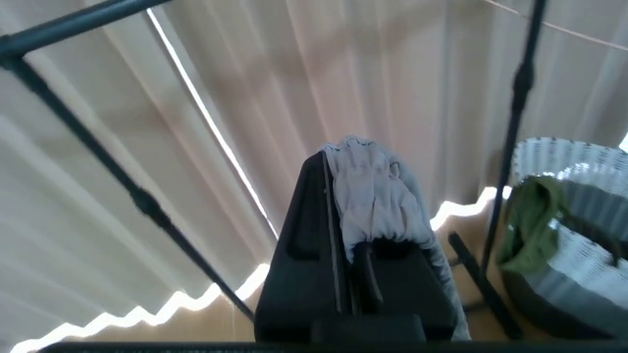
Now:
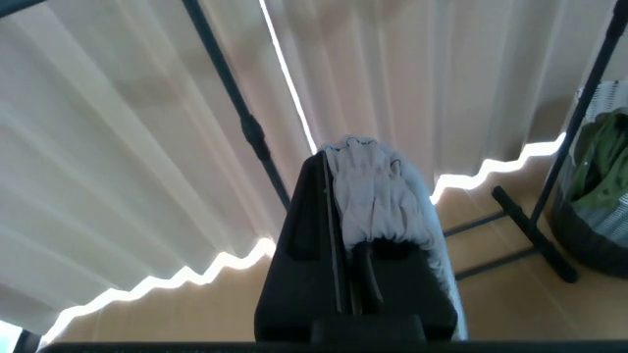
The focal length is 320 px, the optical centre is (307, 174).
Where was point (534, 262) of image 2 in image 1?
[483, 318]
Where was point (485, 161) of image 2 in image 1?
[443, 203]
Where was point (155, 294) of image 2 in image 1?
[109, 332]
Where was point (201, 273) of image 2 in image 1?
[154, 313]
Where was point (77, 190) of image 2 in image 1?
[13, 236]
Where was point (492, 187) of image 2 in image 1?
[448, 232]
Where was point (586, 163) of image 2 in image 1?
[510, 226]
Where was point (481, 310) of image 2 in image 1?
out of view
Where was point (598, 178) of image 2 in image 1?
[521, 244]
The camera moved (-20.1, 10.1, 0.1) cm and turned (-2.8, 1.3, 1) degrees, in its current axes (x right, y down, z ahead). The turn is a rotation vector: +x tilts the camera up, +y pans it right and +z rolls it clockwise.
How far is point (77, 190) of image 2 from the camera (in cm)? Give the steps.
Match in image 1: (13, 236)
Lens distortion: small
Corrected for the turn = (13, 236) rotated by (2.8, -1.3, -1) degrees = (3, 226)
Shift in x = 3 - 77 = -74 px
Pixels from centre = 3 - 307 = -304 px
Depth = (focal length × move right - pixels from centre × move ahead) / shift = (320 × (-20.1) - (-304) × 0.1) / (-74) = (-6432 - (-30.4)) / (-74) = -6401.6 / (-74) = 86.5 cm
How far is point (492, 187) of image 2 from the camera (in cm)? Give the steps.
Match in image 1: (448, 232)
Lens distortion: small
Corrected for the turn = (448, 232) rotated by (2.8, -1.3, -1) degrees = (439, 213)
Shift in x = 439 - 492 = -53 px
Pixels from centre = 439 - 307 = 132 px
Depth = (focal length × move right - pixels from centre × move ahead) / shift = (320 × (-20.1) - 132 × 0.1) / (-53) = (-6432 - 13.2) / (-53) = -6445.2 / (-53) = 121.6 cm
